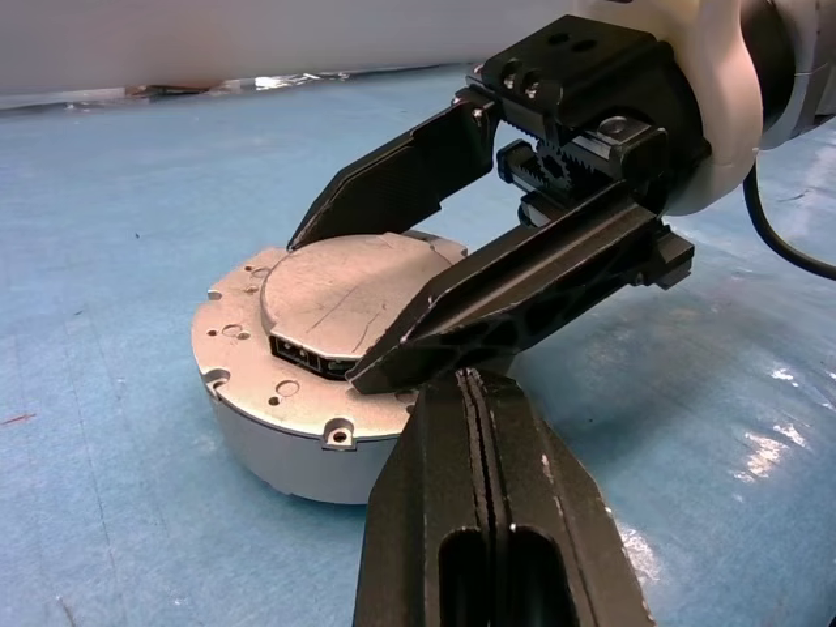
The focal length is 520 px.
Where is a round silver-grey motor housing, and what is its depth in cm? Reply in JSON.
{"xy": [285, 323], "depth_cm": 12.4}
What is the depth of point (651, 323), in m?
0.205
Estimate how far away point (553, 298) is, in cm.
10.9
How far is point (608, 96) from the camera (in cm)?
12.1
